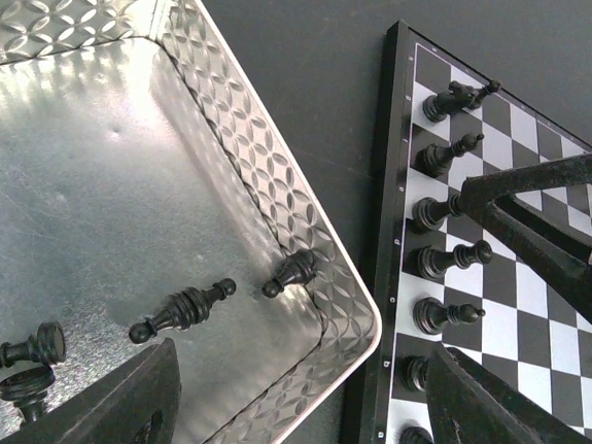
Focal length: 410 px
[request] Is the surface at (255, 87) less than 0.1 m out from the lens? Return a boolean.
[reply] False
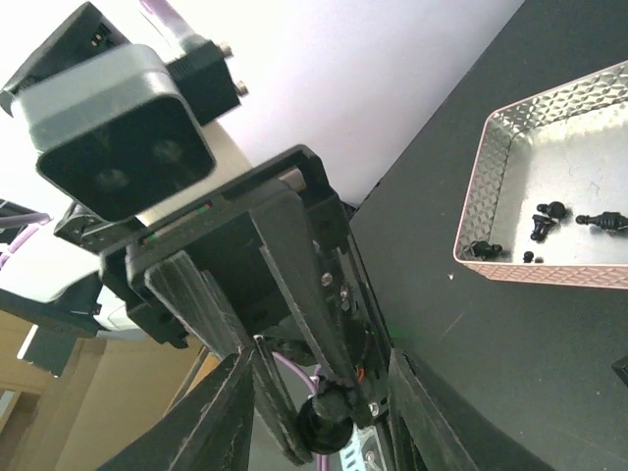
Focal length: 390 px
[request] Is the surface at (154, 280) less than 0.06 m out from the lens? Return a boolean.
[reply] False
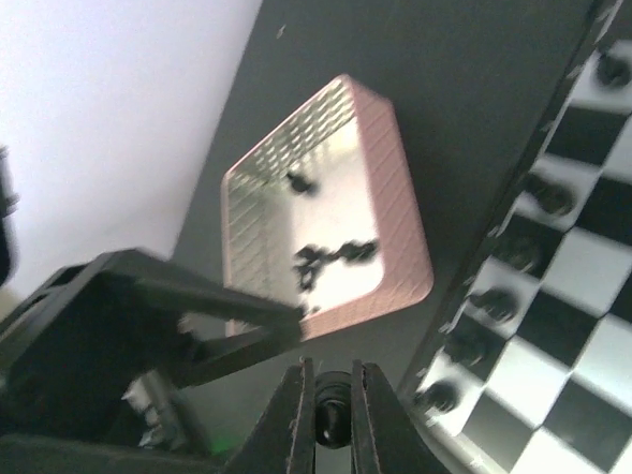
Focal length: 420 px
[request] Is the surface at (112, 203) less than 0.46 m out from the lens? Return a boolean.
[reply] False
